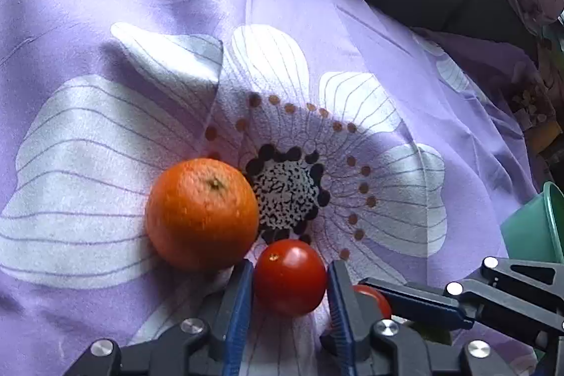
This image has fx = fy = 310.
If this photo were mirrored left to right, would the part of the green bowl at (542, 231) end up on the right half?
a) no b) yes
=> a) no
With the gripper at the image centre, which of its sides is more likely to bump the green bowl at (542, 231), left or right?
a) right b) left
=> a) right
